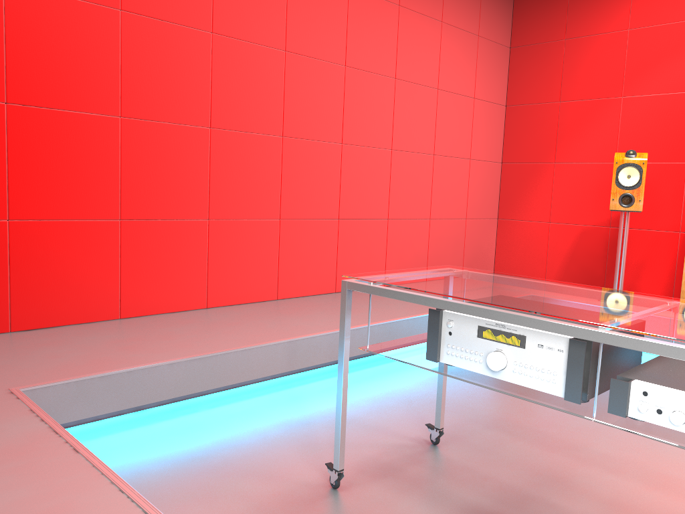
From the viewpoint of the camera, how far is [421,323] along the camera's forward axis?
3.42 meters

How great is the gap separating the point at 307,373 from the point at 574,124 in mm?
3196

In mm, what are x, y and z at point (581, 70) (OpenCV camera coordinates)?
(1921, -1497, 4766)

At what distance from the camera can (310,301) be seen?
3.69 metres

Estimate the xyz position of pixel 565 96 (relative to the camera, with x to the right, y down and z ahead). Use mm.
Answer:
(1831, -1320, 4869)

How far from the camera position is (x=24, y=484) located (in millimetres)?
1348

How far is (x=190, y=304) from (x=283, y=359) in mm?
810

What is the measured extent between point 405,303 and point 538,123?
230cm

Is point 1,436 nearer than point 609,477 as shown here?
Yes

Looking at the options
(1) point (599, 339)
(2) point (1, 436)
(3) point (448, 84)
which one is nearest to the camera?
(1) point (599, 339)

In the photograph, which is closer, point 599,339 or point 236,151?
point 599,339

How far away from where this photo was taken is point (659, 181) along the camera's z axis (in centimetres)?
439

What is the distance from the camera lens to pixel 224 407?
2535 mm

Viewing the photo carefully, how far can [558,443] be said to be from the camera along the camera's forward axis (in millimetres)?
2321

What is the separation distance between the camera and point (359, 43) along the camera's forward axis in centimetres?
394

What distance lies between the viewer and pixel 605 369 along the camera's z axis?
1396 millimetres

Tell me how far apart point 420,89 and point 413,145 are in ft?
1.37

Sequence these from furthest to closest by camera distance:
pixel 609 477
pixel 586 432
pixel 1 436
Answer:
pixel 586 432 → pixel 609 477 → pixel 1 436

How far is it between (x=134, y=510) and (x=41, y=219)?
1.83 metres

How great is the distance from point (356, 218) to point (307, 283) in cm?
60

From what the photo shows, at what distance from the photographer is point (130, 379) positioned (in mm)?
2210

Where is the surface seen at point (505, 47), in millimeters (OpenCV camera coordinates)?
(1415, -1821, 5152)
